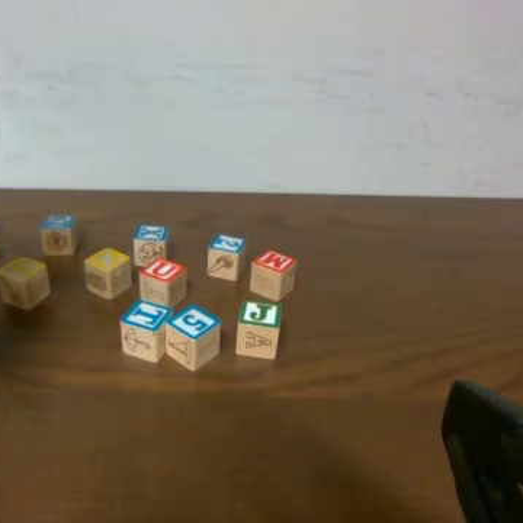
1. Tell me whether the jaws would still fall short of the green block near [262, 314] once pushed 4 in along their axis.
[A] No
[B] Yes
B
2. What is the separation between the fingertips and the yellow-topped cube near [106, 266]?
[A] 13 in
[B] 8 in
A
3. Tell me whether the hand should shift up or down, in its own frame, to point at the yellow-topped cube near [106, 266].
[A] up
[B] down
B
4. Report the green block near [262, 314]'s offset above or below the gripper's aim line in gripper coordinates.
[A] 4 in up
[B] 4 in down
B
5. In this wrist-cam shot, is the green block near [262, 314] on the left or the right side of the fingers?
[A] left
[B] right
B
